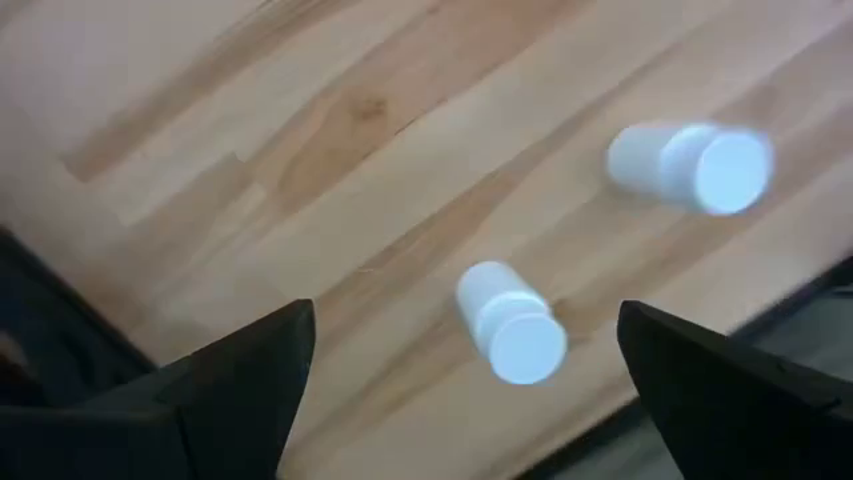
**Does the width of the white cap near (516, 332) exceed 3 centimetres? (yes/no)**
Yes

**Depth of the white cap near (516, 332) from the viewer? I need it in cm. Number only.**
19.7

